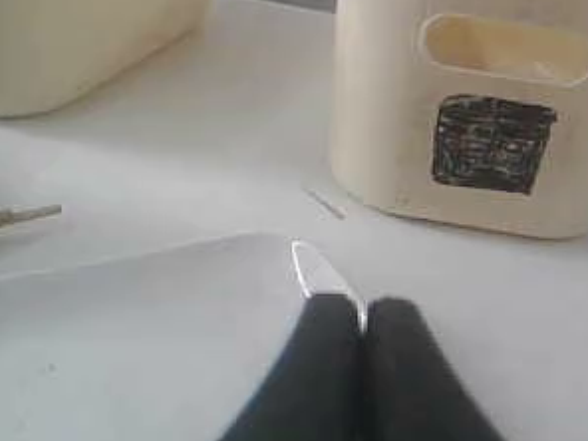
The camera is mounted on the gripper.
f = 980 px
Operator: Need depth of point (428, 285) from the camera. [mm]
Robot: Approx. 469 mm.
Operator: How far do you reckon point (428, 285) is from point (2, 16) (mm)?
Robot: Approx. 265 mm.
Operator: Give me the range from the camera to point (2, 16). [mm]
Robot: Approx. 525 mm.
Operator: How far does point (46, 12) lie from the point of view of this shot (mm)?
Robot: Approx. 534 mm.
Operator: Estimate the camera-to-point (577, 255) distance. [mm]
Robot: Approx. 498 mm.
